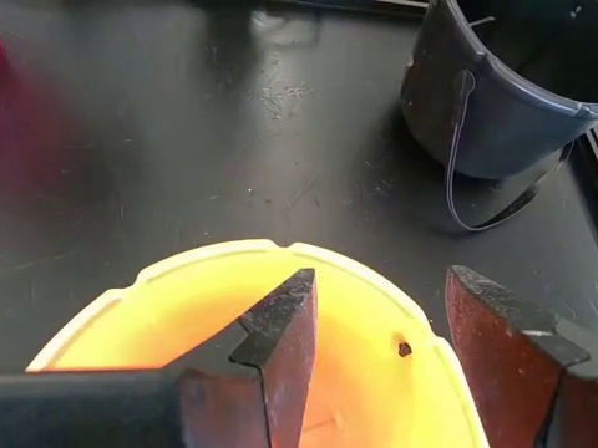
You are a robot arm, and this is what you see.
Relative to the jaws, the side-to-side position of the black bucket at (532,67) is 18 centimetres to the right.
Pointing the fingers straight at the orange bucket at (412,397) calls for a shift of 2 centimetres to the right and 9 centimetres down.
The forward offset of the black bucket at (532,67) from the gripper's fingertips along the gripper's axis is 32 centimetres.
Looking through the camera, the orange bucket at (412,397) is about 19 centimetres away.
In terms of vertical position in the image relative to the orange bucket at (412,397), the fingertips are further up.
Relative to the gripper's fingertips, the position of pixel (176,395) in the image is lower.
